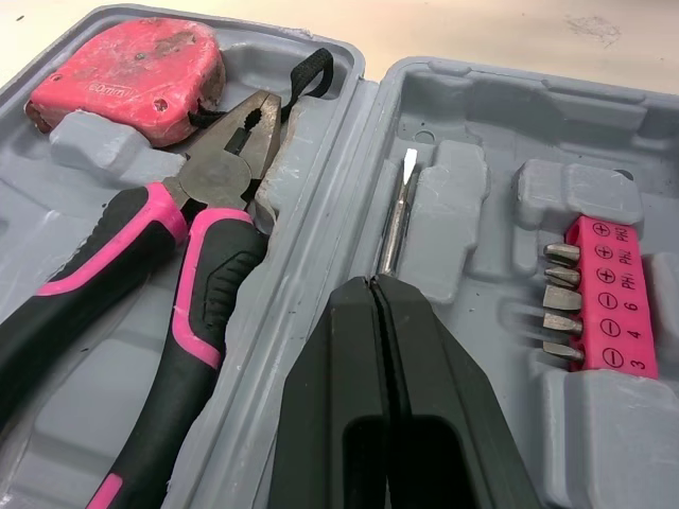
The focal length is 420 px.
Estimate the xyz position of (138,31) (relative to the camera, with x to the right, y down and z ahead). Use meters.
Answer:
(-0.076, -0.086, 0.159)

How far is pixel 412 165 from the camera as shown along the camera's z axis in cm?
13.3

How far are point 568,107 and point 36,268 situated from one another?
172 mm

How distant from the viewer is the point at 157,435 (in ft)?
0.28

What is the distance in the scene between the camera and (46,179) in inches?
5.30

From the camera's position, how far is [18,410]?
9.8 centimetres

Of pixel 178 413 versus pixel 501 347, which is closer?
pixel 178 413

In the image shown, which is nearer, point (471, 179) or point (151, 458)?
point (151, 458)

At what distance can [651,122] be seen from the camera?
5.37 inches

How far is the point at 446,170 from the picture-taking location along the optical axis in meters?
0.12

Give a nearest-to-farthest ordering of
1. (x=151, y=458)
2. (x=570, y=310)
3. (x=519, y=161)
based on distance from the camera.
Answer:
(x=151, y=458), (x=570, y=310), (x=519, y=161)

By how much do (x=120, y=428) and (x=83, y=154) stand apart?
8.5cm

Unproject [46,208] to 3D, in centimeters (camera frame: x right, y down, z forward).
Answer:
(-8.9, -1.4, 12.7)

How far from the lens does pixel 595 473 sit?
7.9 cm

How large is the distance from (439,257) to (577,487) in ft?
0.18

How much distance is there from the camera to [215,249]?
109 millimetres

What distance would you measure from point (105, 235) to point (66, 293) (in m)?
0.02

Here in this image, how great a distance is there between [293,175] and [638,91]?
0.12 meters

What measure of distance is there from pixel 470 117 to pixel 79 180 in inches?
5.41

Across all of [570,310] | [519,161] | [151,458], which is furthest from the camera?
[519,161]

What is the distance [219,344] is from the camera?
100 mm

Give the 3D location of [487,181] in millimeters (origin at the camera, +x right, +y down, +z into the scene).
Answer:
(44, -22, 122)

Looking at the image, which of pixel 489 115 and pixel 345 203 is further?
pixel 489 115
